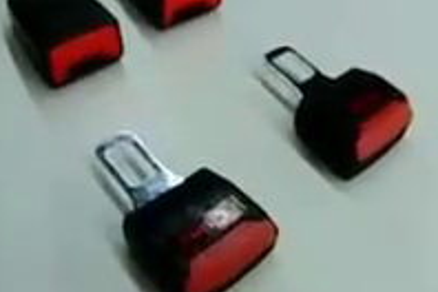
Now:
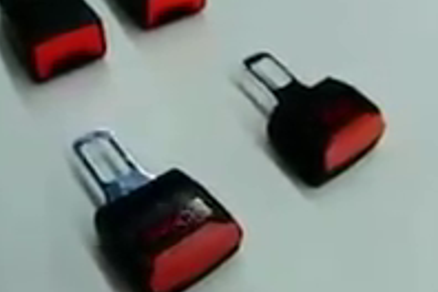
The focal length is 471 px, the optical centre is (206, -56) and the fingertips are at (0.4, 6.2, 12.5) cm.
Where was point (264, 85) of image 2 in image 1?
[288, 79]
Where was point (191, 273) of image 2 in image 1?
[227, 275]
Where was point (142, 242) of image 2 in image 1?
[176, 246]
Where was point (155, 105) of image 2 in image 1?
[177, 104]
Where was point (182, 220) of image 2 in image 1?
[216, 221]
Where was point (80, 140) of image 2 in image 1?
[103, 145]
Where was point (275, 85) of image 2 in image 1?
[299, 78]
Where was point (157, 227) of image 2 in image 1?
[189, 230]
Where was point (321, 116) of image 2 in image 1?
[349, 106]
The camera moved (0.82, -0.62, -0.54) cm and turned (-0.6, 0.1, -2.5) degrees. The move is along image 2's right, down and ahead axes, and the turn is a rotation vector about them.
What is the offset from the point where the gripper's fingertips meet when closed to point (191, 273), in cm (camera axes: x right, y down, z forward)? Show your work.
Same point in image 1: (227, 275)
Lens distortion: too large to triangulate
Depth by eye ≈ 15.6 cm
Right of the camera ≈ -0.6 cm
Down from the camera ≈ 13.3 cm
Offset = (right, down, depth) − fingertips = (-0.6, 13.3, 15.6) − (0.4, 6.2, 12.5) = (-1.0, 7.1, 3.1) cm
Is that point where the fingertips would close? no
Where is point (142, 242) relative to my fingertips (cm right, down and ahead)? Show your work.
Same point in image 1: (176, 246)
Lens distortion: too large to triangulate
Depth by eye ≈ 15.7 cm
Right of the camera ≈ -2.5 cm
Down from the camera ≈ 11.7 cm
Offset = (right, down, depth) − fingertips = (-2.5, 11.7, 15.7) − (0.4, 6.2, 12.5) = (-2.9, 5.5, 3.2) cm
Is that point where the fingertips would close? no
